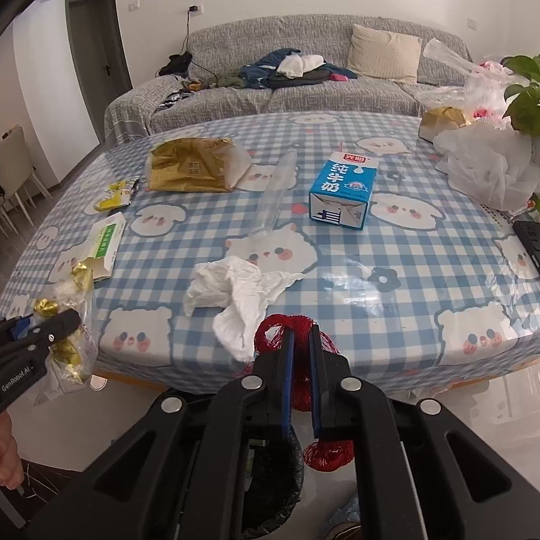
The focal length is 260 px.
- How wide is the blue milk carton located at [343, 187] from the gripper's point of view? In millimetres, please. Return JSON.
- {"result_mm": 65}
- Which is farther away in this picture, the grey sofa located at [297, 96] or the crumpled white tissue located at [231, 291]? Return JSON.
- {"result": "grey sofa"}
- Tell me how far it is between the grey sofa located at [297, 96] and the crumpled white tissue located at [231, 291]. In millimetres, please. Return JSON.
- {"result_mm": 1025}
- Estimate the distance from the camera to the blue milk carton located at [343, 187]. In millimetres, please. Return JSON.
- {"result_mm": 266}
